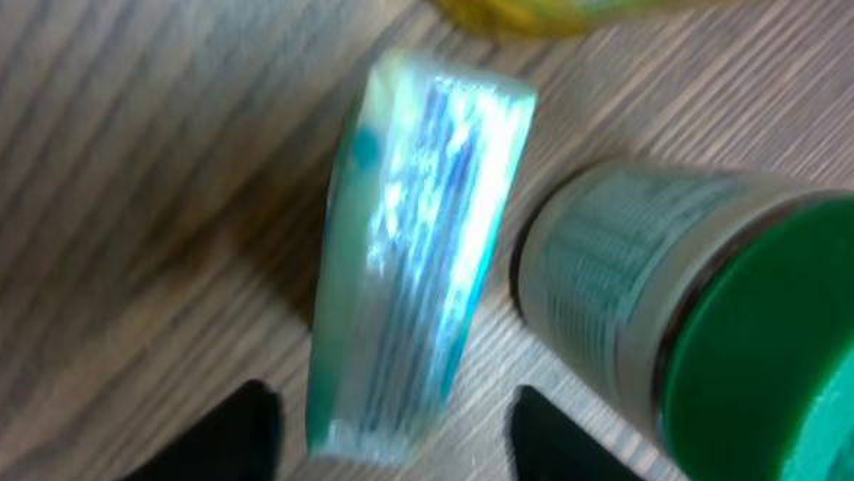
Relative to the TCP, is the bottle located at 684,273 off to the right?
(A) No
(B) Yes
(B)
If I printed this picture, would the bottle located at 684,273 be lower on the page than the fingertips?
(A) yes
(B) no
(B)
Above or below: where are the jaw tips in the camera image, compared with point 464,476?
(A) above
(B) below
(A)
